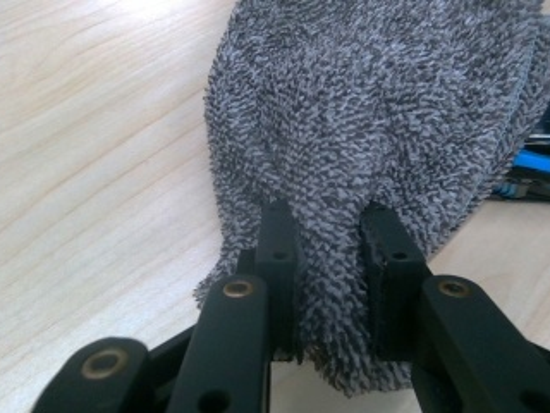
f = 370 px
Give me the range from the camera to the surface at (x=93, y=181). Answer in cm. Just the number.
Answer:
13.9
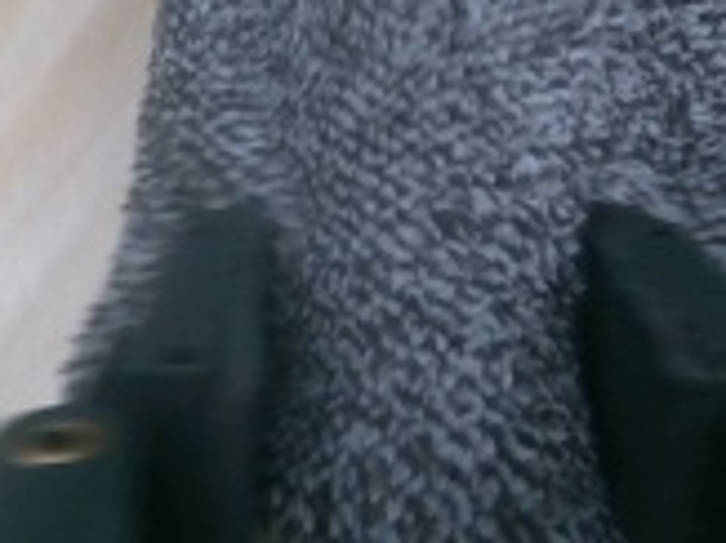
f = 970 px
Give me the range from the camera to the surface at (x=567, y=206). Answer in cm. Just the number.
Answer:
9.3
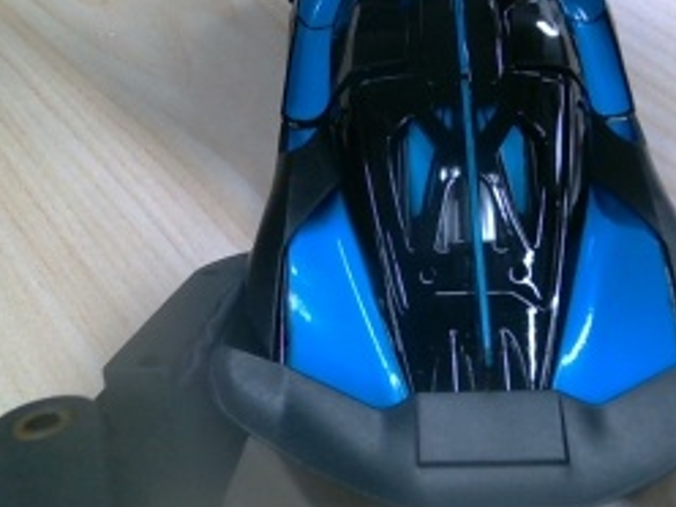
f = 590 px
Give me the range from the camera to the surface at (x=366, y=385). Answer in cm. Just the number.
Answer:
6.5
